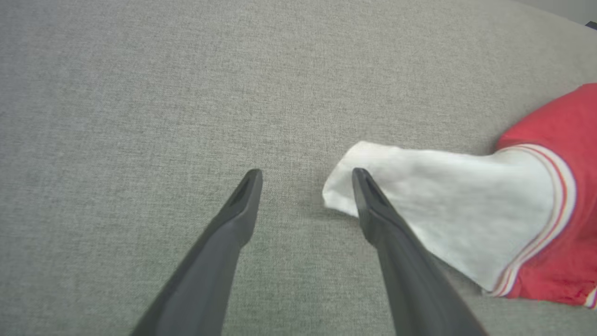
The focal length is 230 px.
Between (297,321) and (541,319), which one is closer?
(297,321)

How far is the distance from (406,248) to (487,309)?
5.03 inches

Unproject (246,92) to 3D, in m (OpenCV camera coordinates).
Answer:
(-0.036, -0.052, 0.155)

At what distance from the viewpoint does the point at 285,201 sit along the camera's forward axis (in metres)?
0.135

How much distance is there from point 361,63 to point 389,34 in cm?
5.3

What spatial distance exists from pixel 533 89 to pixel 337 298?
26.8 cm

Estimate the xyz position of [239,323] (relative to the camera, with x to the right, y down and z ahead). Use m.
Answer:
(-0.030, 0.079, 0.116)

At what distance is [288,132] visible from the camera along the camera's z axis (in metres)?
0.149

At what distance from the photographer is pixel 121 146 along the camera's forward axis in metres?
0.130

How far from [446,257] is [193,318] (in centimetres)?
14.8

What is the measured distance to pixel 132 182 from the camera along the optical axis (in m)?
0.125

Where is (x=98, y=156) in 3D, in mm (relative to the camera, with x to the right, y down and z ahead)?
(-115, -7, 127)

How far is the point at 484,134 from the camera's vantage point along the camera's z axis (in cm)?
17.6

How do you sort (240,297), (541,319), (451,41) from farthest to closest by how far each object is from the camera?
(451,41) > (541,319) > (240,297)

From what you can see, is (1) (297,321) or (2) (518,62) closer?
(1) (297,321)

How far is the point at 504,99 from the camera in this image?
0.195 meters

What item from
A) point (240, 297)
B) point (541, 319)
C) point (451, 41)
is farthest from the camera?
point (451, 41)

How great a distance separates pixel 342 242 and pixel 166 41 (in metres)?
0.185

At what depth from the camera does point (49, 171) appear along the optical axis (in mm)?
120

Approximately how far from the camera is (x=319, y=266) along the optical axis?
0.128 m

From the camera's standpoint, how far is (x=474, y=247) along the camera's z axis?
13.6 cm

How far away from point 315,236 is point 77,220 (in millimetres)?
128

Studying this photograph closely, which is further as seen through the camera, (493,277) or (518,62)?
(518,62)
